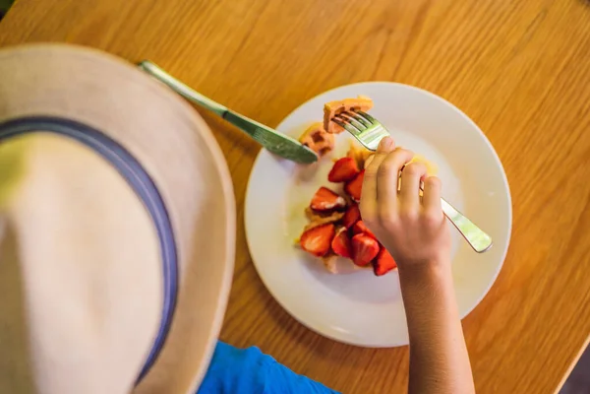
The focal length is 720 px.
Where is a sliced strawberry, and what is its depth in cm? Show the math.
Location: (318, 239)
Edges: (303, 249), (333, 229)
Size in pixels = √((333 − 303)² + (249 − 229)²) = 36 px
True size ≈ 3.6 cm
Depth = focal length × true size / size in pixels = 720 × 3.6 / 36 = 72.0 cm
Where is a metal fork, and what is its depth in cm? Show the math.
Location: (373, 140)
Edges: (343, 112), (489, 248)
Size in pixels = √((489 − 343)² + (248 − 112)²) = 200 px
True size ≈ 18.8 cm
Depth = focal length × true size / size in pixels = 720 × 18.8 / 200 = 67.7 cm
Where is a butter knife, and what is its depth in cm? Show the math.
Location: (238, 119)
Edges: (138, 64), (315, 161)
Size in pixels = √((315 − 138)² + (161 − 64)²) = 202 px
True size ≈ 20.4 cm
Depth = focal length × true size / size in pixels = 720 × 20.4 / 202 = 72.7 cm
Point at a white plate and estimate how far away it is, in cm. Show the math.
Location: (363, 290)
Edges: (268, 290), (487, 140)
Size in pixels = √((487 − 268)² + (290 − 140)²) = 265 px
True size ≈ 26.7 cm
Depth = focal length × true size / size in pixels = 720 × 26.7 / 265 = 72.5 cm
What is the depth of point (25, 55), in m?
0.543
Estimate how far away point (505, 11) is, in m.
0.742
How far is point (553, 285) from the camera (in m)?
0.709
